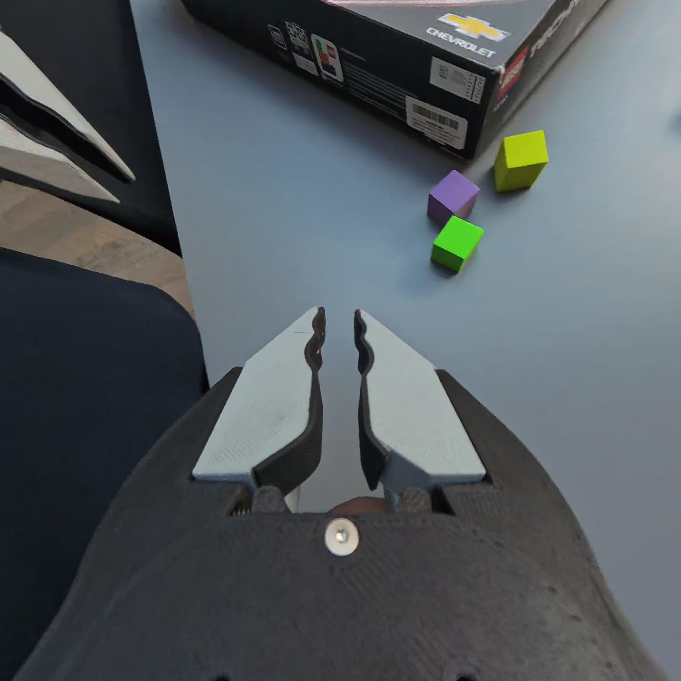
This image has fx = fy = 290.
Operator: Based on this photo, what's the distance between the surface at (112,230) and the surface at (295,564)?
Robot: 70.2 inches
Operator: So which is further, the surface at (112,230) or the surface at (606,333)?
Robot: the surface at (112,230)
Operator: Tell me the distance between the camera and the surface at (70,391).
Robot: 6.3 inches
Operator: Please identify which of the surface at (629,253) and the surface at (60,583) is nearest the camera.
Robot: the surface at (60,583)
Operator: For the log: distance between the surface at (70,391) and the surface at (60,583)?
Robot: 3.6 inches
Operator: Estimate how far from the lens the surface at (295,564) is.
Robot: 1.8 inches
